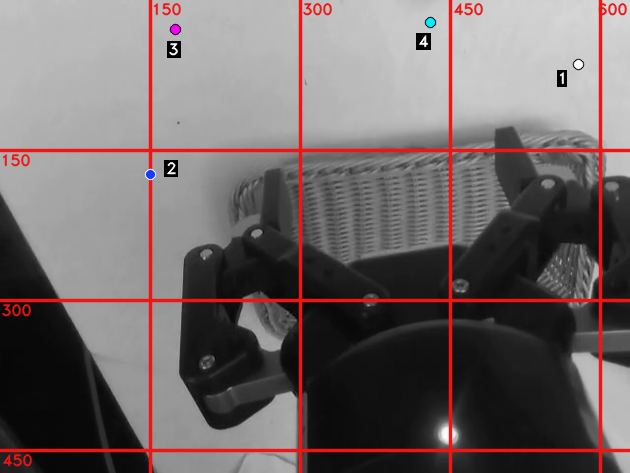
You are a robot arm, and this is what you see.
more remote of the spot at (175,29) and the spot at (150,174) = spot at (150,174)
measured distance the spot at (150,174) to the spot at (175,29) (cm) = 13.6
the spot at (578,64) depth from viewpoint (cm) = 46.4
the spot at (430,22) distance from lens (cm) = 44.7
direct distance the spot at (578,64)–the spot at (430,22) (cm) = 12.1
